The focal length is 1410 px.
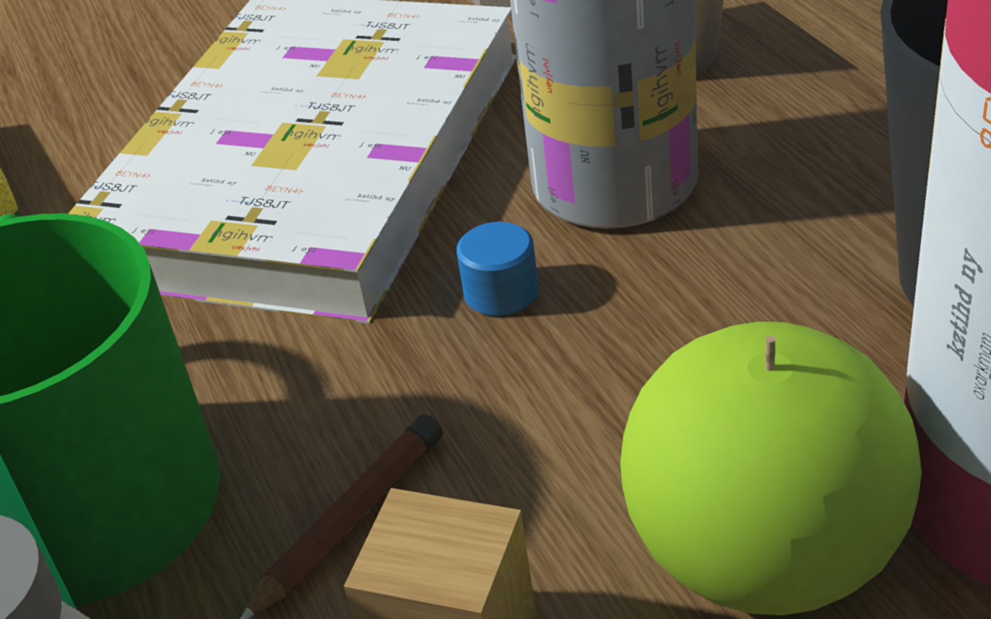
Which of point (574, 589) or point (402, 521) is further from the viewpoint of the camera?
point (574, 589)

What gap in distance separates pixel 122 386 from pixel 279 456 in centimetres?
8.4

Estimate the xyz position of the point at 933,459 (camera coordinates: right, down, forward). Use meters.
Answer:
(0.122, 0.042, 0.393)

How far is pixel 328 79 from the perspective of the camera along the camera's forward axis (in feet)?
1.973

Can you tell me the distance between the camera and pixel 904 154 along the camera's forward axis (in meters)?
0.448

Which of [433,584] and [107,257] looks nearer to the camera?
[433,584]

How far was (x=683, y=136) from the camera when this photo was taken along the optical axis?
1.720 feet

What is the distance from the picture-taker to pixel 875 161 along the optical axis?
557 mm

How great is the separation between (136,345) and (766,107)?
1.005 feet

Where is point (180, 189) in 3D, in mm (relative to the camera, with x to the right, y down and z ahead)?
(-123, -47, 550)

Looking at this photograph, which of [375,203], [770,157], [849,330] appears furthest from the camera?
[770,157]

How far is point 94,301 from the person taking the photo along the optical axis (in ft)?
1.508

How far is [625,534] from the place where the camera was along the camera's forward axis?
0.428 meters

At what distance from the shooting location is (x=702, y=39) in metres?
0.607

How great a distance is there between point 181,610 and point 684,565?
156 mm

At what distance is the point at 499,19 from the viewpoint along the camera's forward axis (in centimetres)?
62.4
